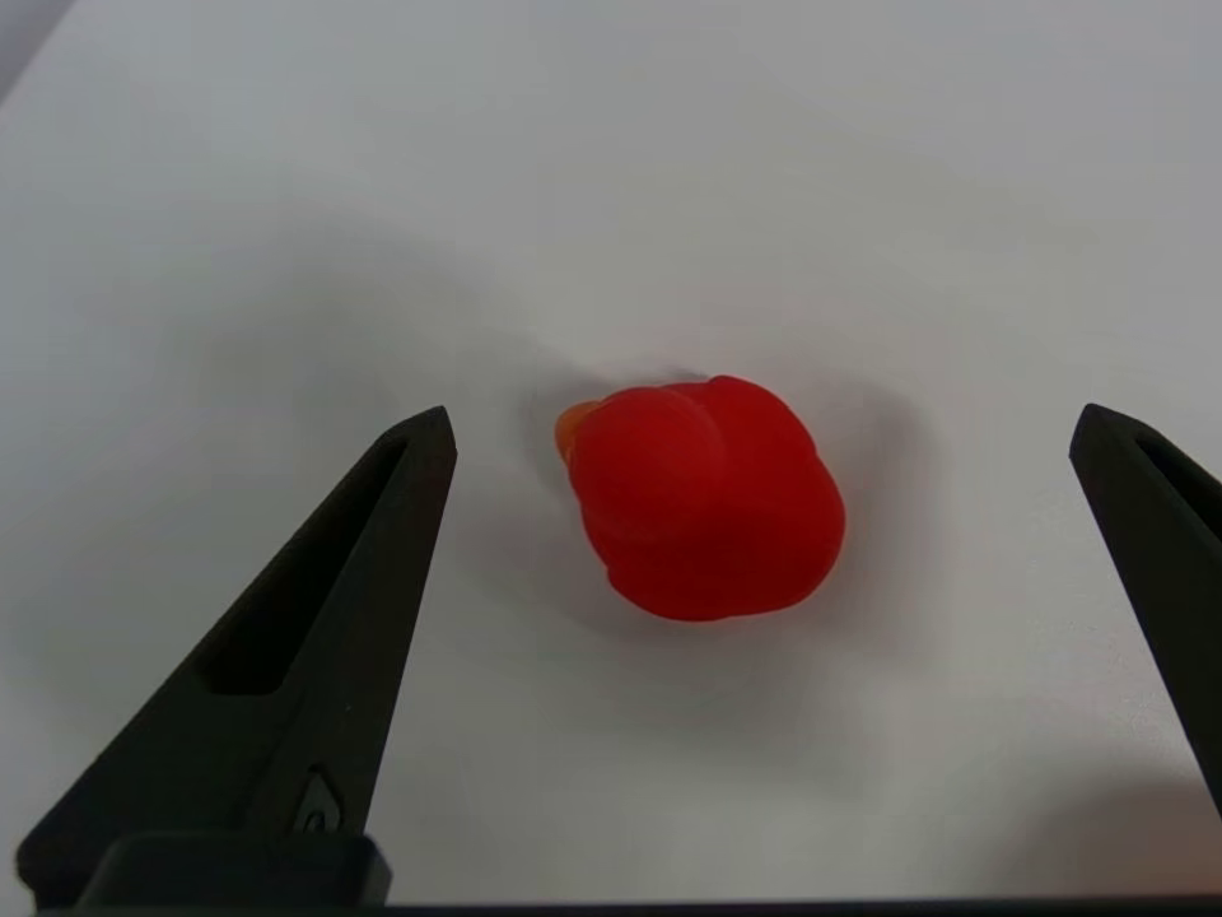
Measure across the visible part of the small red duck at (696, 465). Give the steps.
True span ≈ 4.4 cm
Edges: (669, 384), (748, 615)
Apparent span = √((748 − 669)² + (615 − 384)²) = 244 px
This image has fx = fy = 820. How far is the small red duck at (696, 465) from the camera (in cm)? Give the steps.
Distance = focal length × true span / apparent span = 820 × 4.4 / 244 = 14.8 cm
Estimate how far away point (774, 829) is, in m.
0.162
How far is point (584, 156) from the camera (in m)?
0.191
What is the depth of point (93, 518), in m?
0.191
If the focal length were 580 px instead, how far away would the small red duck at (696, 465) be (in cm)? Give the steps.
Distance = focal length × true span / apparent span = 580 × 4.4 / 244 = 10.5 cm
